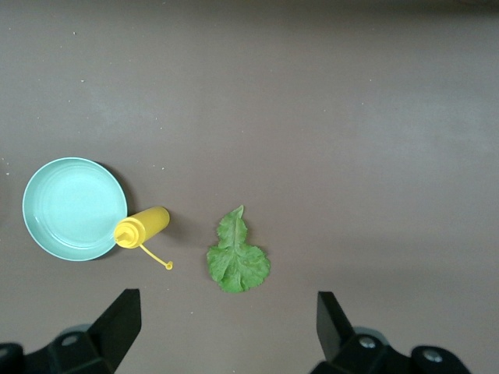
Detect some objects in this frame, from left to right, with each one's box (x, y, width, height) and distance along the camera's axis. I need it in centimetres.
- turquoise plate: [23, 157, 104, 104], 58.4 cm
- yellow squeeze bottle: [114, 206, 59, 64], 43.9 cm
- green leaf: [207, 206, 64, 87], 58.9 cm

